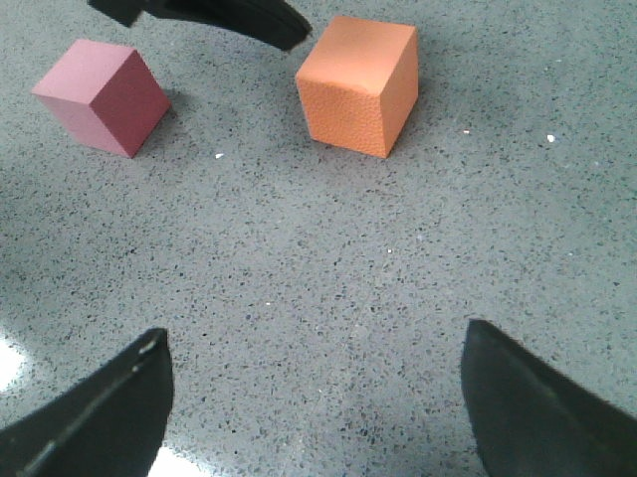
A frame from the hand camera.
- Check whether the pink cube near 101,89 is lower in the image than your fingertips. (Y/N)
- N.
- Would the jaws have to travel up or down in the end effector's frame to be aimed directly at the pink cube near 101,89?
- For pointing at the pink cube near 101,89, the required vertical shift in the gripper frame is up.
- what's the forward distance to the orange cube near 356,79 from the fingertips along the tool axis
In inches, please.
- 8.5 inches from the fingertips.
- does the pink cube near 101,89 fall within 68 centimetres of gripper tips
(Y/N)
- Y.
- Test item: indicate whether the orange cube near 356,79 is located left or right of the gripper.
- Should be right.
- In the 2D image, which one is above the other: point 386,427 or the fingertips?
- The fingertips appear above point 386,427 in the 2D image.
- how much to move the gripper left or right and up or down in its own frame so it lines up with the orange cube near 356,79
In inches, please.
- Shift 0.8 inches to the right and 2.0 inches up.
